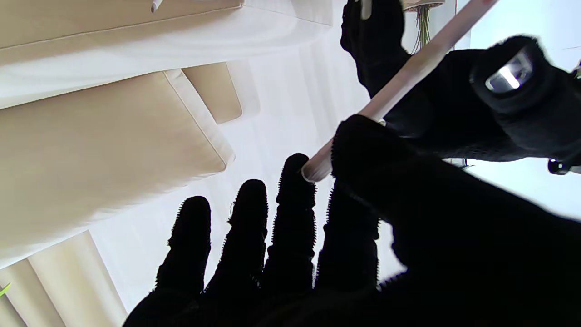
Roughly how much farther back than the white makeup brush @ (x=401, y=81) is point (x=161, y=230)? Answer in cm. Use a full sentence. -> Relative to the camera, point (x=161, y=230) is deeper than the white makeup brush @ (x=401, y=81) by 35.2 cm.
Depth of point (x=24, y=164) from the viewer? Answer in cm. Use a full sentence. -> Looking through the camera, point (x=24, y=164) is about 36.7 cm away.
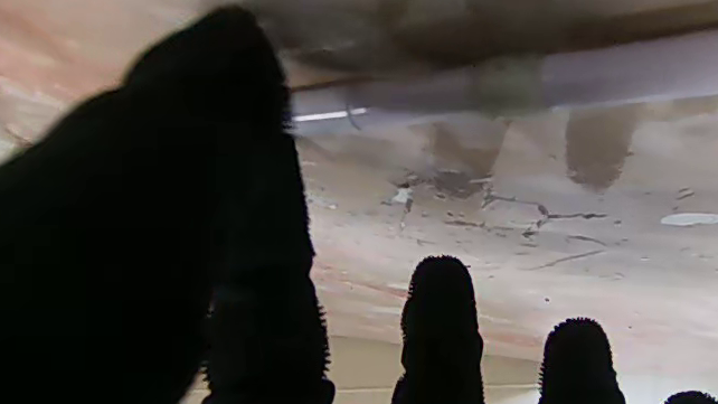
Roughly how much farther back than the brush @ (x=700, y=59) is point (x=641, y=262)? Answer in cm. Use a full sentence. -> Relative to the camera, point (x=641, y=262) is deeper than the brush @ (x=700, y=59) by 10.1 cm.
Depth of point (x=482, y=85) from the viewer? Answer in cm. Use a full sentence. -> Looking through the camera, point (x=482, y=85) is about 9.4 cm away.
